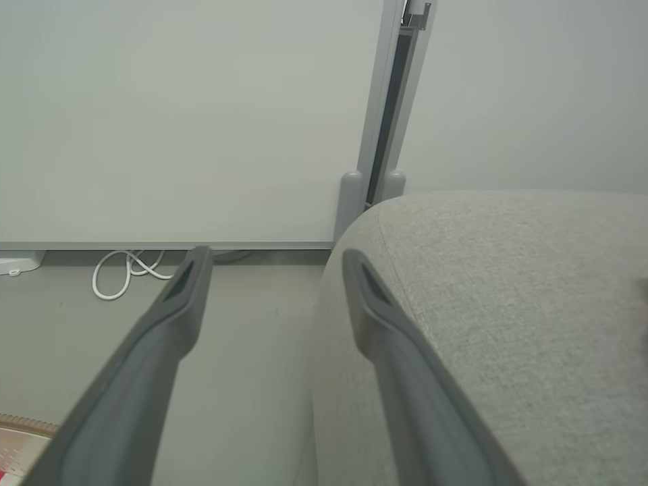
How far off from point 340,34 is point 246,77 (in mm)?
154

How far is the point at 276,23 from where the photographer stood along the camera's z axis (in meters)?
0.460

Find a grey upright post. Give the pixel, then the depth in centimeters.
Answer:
(383, 101), 55.6 centimeters

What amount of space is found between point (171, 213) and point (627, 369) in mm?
632

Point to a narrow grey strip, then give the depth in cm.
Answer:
(119,246), 62.9 cm

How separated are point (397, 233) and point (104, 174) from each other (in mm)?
534

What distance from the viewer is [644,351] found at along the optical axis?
0.170 meters

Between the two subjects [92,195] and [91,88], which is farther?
[92,195]

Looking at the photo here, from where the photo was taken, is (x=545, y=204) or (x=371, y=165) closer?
(x=545, y=204)

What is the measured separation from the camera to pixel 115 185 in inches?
21.87

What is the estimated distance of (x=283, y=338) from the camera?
0.589 meters

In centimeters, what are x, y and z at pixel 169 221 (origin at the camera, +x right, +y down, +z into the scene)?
(-30.4, -4.2, 61.6)

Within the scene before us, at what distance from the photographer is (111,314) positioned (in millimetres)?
574

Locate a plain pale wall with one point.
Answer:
(119, 121)

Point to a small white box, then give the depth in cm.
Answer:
[15,261], 61.5 cm

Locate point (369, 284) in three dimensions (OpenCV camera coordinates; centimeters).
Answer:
(1.2, 1.1, 9.3)

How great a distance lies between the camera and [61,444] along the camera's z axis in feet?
0.157

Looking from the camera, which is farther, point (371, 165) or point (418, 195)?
point (371, 165)

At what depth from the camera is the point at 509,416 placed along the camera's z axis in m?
0.154

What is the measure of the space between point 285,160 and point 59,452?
1.859 feet

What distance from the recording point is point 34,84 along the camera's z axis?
0.440m
